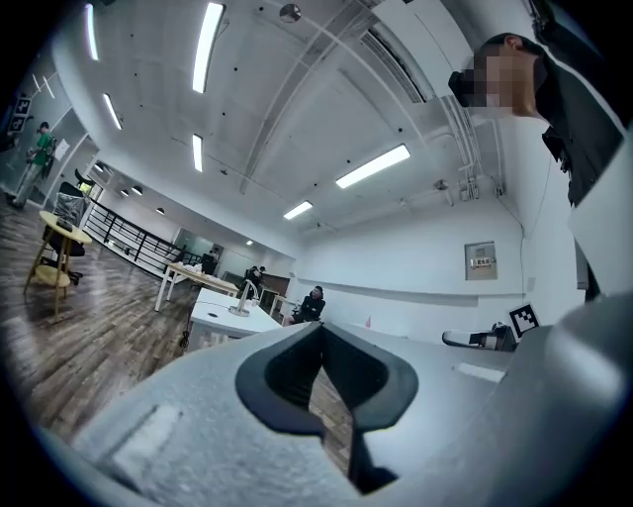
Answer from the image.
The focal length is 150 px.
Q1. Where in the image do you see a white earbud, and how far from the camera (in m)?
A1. I can't tell, because I don't see any white earbud.

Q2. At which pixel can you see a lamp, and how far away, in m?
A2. (239, 310), 0.93 m

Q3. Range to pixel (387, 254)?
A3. About 2.83 m from the camera.

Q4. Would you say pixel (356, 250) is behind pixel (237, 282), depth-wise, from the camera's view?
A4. No

